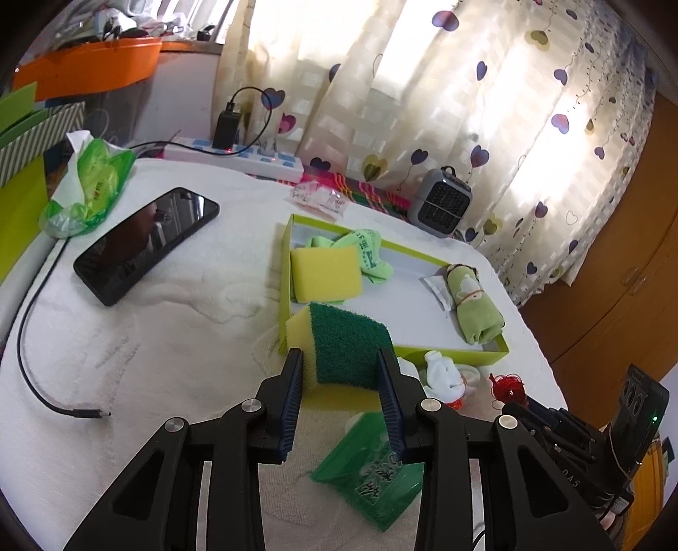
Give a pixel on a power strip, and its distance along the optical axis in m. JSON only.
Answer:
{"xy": [238, 159], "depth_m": 0.372}

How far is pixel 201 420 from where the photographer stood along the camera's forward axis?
5.32 inches

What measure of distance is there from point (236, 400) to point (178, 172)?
1.007ft

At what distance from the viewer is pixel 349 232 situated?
0.30 meters

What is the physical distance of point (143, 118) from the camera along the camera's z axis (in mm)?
338

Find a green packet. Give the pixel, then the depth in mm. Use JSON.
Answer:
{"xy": [377, 471], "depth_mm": 133}

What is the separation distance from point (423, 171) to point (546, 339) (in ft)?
2.95

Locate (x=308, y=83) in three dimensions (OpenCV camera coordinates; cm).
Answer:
(-5.6, -38.8, 38.3)

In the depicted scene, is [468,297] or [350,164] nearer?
[468,297]

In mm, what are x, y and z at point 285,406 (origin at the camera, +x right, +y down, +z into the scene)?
(-17, 38, 77)

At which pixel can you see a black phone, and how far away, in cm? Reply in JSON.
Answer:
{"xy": [146, 244], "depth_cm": 18.8}

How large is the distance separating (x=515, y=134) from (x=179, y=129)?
769mm

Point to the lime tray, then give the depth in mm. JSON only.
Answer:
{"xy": [449, 351], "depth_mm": 223}

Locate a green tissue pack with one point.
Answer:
[91, 187]

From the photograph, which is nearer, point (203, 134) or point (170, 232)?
point (170, 232)

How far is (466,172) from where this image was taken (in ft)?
1.89

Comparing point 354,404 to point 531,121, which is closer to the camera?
point 354,404

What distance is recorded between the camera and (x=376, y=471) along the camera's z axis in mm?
133

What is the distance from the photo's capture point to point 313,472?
0.460ft

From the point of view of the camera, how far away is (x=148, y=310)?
165 millimetres

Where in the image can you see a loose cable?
(20,342)

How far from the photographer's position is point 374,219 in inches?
17.40

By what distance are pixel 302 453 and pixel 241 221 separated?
241mm
